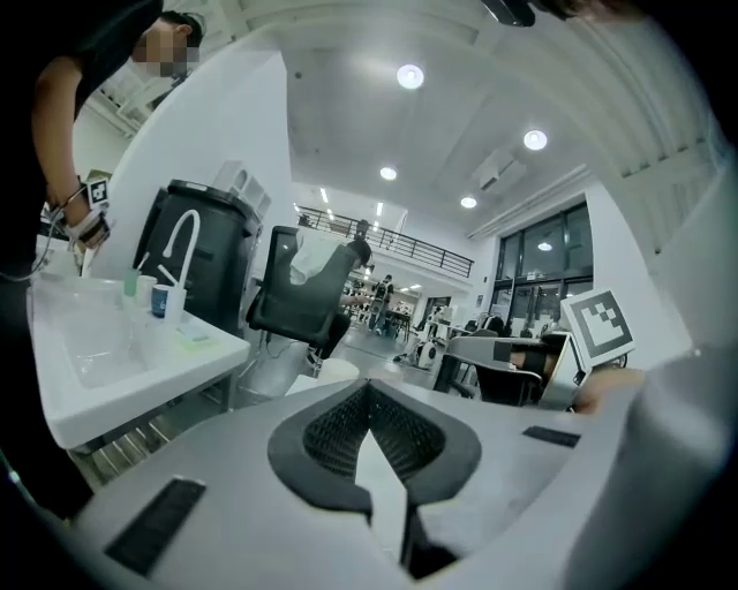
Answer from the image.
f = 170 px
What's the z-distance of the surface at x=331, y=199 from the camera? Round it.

In this image, the depth of the surface at x=331, y=199 is roughly 587 centimetres.

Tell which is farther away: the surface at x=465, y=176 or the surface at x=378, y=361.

As for the surface at x=465, y=176 and the surface at x=378, y=361, the farther away is the surface at x=465, y=176.

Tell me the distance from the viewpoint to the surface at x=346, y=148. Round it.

The camera depth at the surface at x=346, y=148 is 442 centimetres.

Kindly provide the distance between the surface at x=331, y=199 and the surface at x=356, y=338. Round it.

The distance separating the surface at x=331, y=199 and the surface at x=356, y=338 is roughly 514 centimetres.

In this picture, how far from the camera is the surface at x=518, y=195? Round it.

Along the camera's viewing axis, the surface at x=518, y=195 is 360 centimetres out.

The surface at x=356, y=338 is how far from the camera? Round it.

The surface at x=356, y=338 is at a depth of 335 centimetres.

